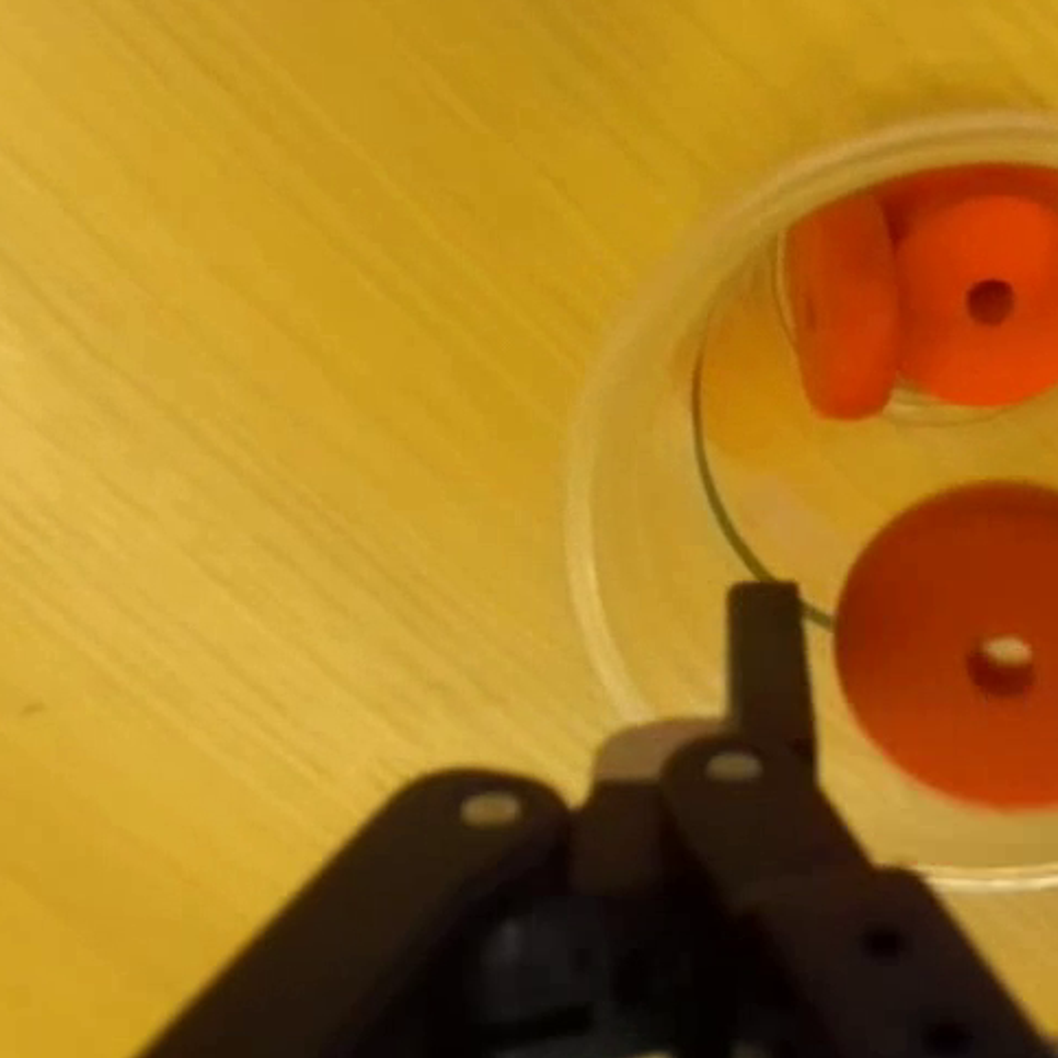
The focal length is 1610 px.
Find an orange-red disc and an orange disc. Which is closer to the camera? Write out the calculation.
Orange-red disc: pixel (840, 246), depth ≈ 24.4 cm
Orange disc: pixel (1004, 614), depth ≈ 16.2 cm
Compare the depths: 16.2 < 24.4
Closer: orange disc
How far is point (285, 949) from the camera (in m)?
0.102
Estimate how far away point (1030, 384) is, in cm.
26.0
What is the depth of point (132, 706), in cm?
32.8
